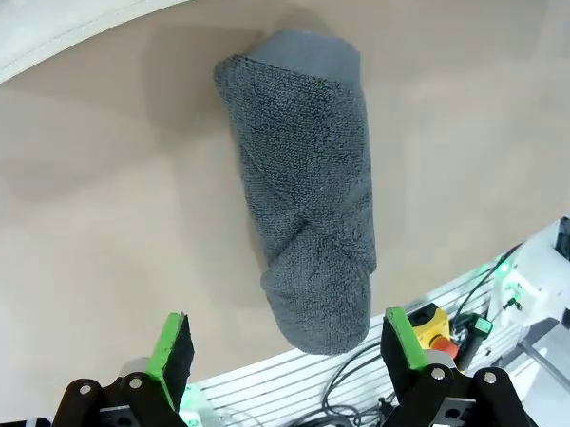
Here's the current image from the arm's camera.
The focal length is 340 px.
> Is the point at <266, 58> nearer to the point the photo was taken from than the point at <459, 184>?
yes
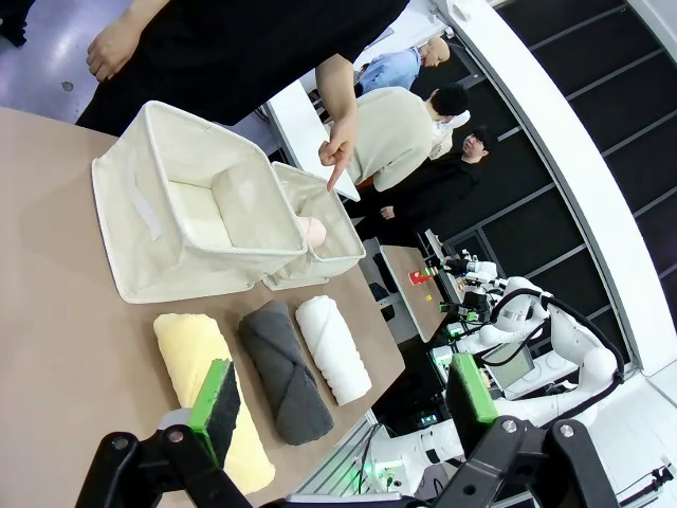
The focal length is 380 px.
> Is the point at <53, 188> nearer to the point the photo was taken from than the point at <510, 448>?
no
